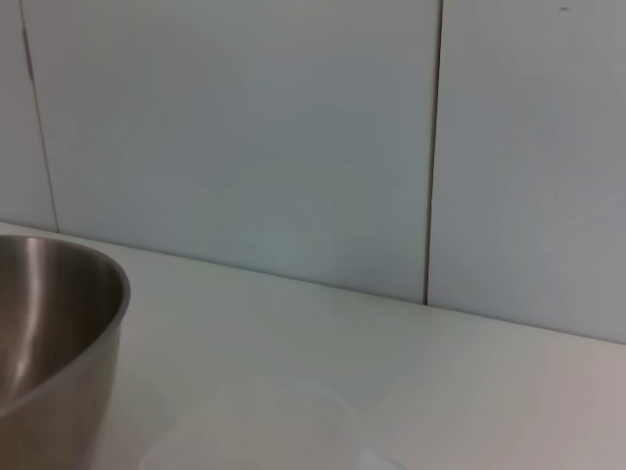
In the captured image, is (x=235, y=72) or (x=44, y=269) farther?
(x=235, y=72)

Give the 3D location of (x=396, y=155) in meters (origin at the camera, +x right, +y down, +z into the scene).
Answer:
(0.056, -0.060, 0.434)

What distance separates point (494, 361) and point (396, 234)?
120mm

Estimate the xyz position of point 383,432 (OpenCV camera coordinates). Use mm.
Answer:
(35, 105, 320)

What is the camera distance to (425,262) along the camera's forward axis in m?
0.452

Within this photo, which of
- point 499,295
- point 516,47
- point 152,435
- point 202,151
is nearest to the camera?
point 152,435

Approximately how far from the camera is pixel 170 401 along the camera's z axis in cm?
34.5

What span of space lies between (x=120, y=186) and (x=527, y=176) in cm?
36.8

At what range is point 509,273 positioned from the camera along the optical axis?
0.426m

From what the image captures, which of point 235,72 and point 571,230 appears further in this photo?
point 235,72

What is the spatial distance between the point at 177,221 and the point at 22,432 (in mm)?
359

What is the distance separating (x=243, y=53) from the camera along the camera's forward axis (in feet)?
1.519

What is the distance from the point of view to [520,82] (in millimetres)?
382

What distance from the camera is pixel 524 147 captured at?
15.48 inches

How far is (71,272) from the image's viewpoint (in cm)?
31.5

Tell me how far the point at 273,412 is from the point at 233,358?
0.065 metres

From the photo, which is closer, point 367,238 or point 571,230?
point 571,230

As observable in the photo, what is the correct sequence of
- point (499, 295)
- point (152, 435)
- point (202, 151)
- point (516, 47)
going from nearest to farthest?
point (152, 435)
point (516, 47)
point (499, 295)
point (202, 151)

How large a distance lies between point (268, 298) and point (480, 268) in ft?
0.548

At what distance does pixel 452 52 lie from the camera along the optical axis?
0.394 metres

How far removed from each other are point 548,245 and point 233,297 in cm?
24.1

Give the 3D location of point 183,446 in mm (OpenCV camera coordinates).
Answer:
(-70, 108, 309)

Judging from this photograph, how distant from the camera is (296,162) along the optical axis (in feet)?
1.552
